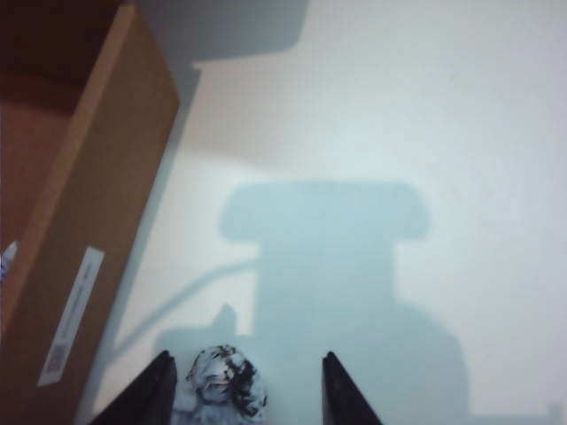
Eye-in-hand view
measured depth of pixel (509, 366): 157 mm
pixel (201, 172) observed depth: 177 mm
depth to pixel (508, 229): 172 mm
